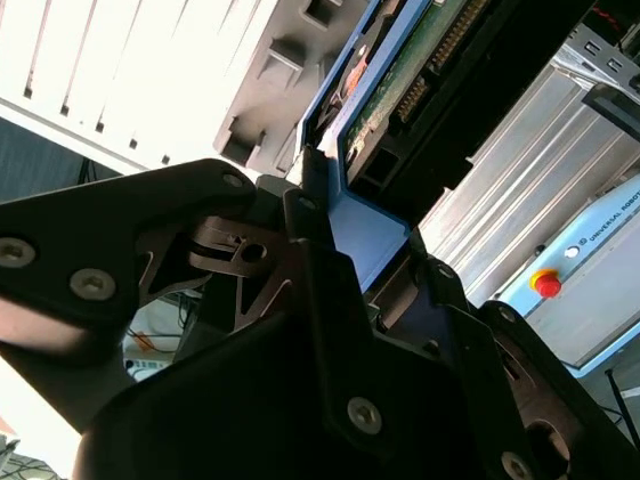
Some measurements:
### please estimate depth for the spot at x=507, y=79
0.112 m.

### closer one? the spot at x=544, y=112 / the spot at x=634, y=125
The spot at x=634, y=125 is closer to the camera.

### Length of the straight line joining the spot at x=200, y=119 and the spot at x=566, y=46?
Best guess: 0.364 m.

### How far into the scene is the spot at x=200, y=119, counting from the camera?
About 0.504 m.

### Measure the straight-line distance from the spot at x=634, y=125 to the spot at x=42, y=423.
approx 0.439 m

